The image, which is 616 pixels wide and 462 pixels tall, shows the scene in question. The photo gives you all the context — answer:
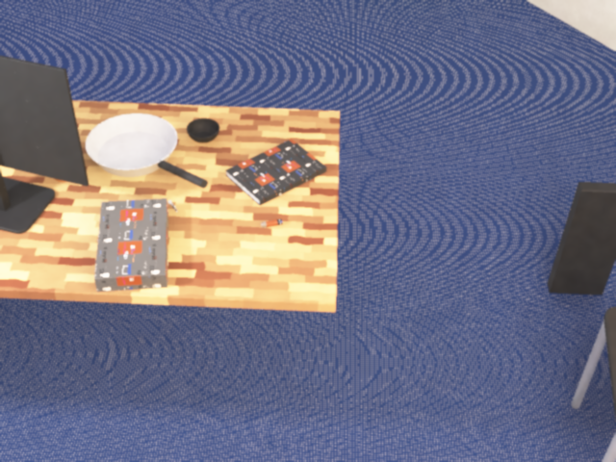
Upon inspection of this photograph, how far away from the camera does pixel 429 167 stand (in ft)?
12.156

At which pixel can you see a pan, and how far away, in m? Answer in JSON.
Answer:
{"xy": [136, 146], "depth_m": 2.372}

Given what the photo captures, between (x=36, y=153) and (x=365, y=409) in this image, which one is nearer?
(x=36, y=153)

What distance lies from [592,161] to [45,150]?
8.276 ft

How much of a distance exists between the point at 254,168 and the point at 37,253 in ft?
1.925

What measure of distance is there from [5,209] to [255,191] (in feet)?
2.025

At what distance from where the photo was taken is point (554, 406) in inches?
112.07

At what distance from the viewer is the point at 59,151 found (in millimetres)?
2003

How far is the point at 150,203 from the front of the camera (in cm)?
214.9

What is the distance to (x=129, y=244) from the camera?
80.50 inches

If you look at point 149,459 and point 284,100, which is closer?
point 149,459

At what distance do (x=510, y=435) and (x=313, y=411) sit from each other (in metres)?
0.625

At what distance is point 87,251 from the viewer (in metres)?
2.089

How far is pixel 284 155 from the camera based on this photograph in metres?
2.339

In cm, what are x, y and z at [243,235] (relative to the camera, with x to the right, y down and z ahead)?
(-15.6, 1.1, 214.1)

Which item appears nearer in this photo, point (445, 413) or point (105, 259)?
point (105, 259)

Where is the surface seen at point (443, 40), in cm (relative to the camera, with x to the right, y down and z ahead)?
(68.1, -95.7, 443.0)

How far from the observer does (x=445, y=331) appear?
3.063m

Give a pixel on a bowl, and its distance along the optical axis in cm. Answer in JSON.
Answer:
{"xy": [203, 130], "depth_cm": 242.7}
